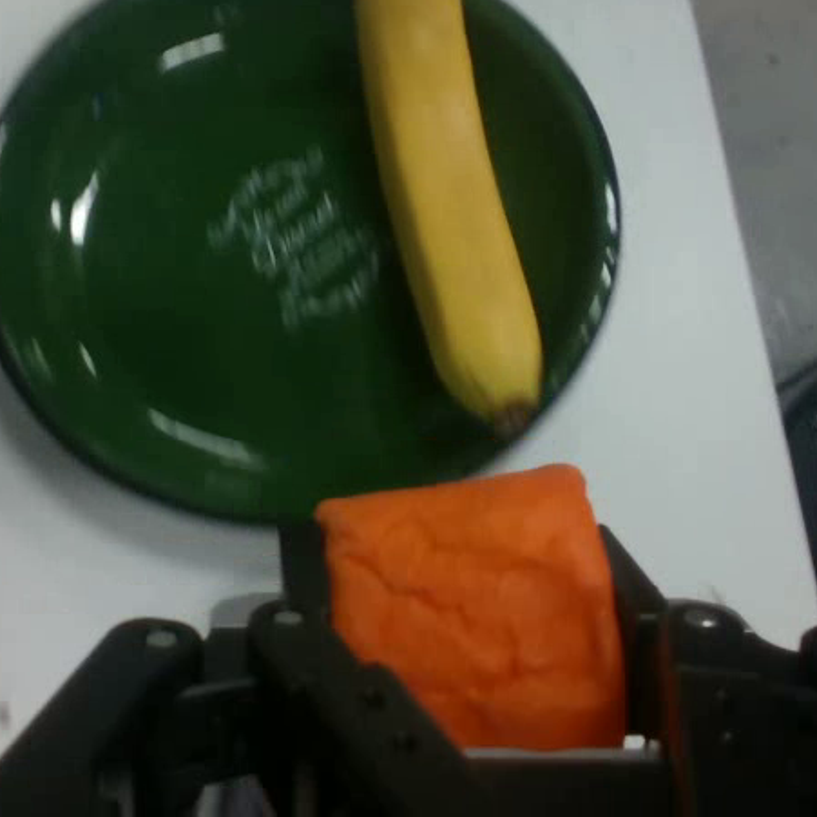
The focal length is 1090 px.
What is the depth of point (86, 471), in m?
0.38
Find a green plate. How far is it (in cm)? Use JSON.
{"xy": [192, 290], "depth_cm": 39.8}
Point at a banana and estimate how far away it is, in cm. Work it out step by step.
Position in the image: (457, 250)
Opposite edges: (387, 201), (493, 177)
Apparent span = √((493 − 387)² + (201 − 177)²) = 109 px
Real span ≈ 3.6 cm
Distance = focal length × real span ÷ apparent span = 1090 × 3.6 ÷ 109 = 36.0 cm
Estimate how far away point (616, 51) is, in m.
0.42
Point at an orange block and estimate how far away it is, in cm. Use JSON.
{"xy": [490, 671], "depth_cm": 14.7}
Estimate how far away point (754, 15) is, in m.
1.19
